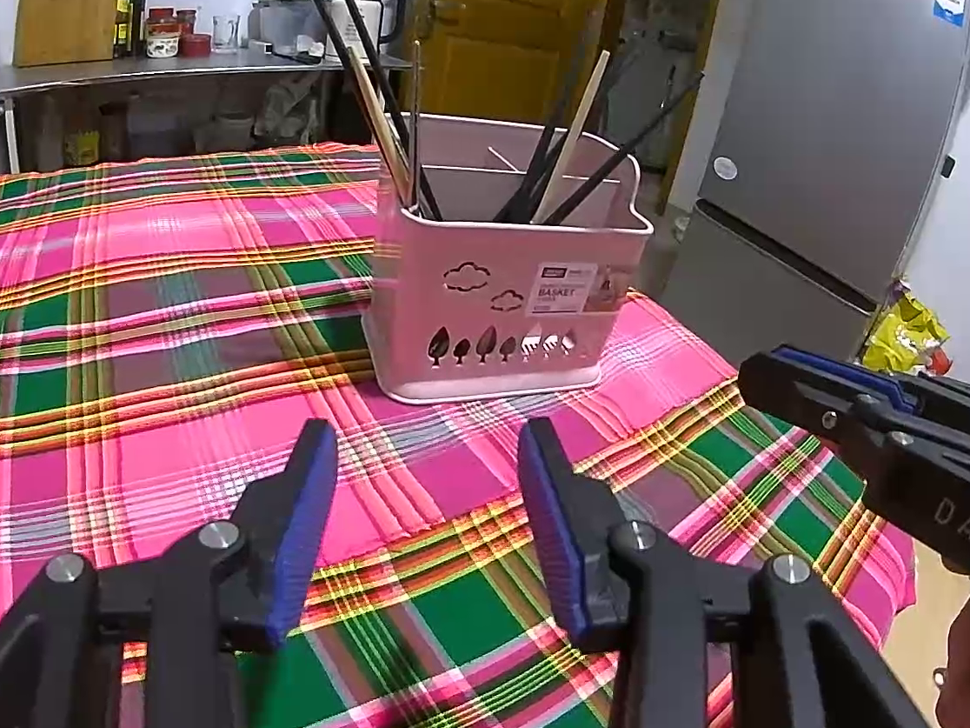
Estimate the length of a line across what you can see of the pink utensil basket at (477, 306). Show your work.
Physical size: about 17.2 cm
Edge pixels: (493, 397), (525, 125)
Size in the image = sqrt((525 - 493)^2 + (397 - 125)^2) = 274 px
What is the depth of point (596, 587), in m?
0.064
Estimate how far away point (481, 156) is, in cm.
33.0
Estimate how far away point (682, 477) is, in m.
0.266
